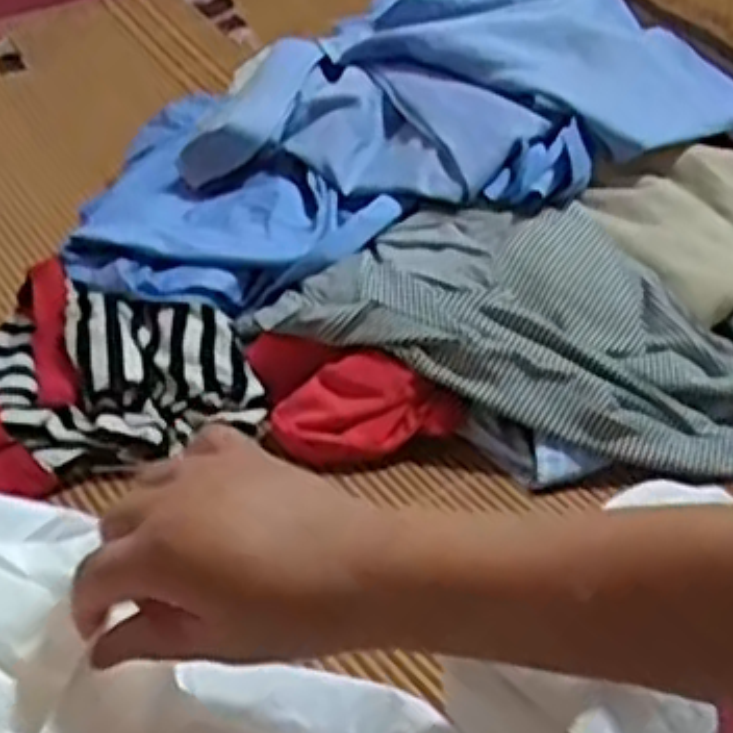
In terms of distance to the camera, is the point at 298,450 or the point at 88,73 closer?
the point at 298,450

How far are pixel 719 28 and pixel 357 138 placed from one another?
1.266 ft

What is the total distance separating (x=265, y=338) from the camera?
0.715 m

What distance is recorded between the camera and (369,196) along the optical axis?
2.648ft

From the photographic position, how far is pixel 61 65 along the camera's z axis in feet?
3.768

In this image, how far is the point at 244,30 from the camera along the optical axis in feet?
3.926

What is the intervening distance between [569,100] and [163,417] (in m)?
0.360

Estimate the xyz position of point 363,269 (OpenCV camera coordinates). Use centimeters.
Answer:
(-0.2, -6.0, 72.1)

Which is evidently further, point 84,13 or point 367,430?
point 84,13

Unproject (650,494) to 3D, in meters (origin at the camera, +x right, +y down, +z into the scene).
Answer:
(0.131, 0.059, 0.526)

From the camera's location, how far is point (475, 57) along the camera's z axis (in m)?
0.850

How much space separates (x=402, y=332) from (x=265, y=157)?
0.233 m

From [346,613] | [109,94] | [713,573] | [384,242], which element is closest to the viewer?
[713,573]

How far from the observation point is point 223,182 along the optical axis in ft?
2.806

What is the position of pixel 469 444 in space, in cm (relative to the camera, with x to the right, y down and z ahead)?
(6.1, 4.6, 68.1)

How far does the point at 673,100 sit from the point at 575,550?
523 mm

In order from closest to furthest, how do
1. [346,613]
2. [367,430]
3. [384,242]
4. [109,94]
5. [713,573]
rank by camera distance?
1. [713,573]
2. [346,613]
3. [367,430]
4. [384,242]
5. [109,94]

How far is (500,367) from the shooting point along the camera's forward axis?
2.187 feet

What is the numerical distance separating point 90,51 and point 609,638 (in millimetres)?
945

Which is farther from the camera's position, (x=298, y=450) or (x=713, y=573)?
(x=298, y=450)

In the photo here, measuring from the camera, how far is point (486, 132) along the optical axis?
80.0 cm

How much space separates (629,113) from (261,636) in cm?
50.7

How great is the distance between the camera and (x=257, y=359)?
2.356ft
